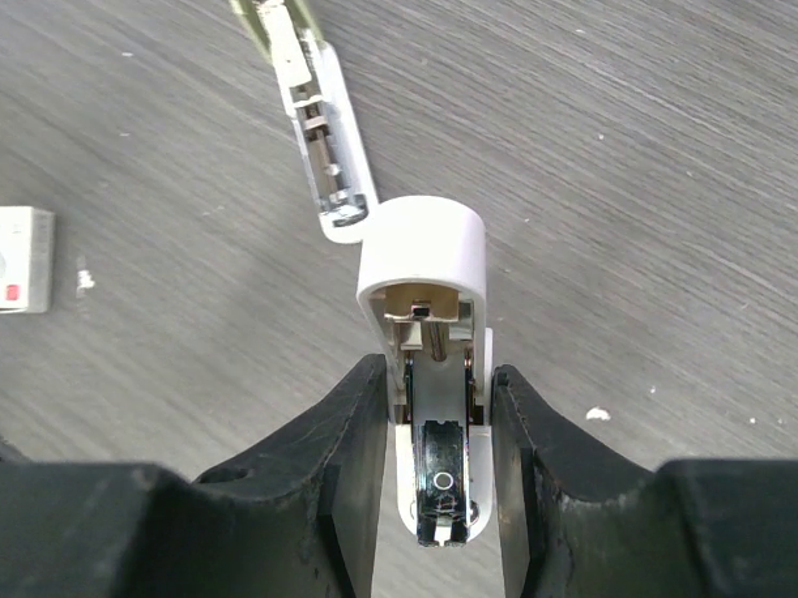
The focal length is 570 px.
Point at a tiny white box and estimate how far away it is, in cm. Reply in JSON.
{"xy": [15, 227], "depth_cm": 29.7}
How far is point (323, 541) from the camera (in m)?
0.08
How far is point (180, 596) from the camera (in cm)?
4.3
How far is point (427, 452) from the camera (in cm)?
15.1
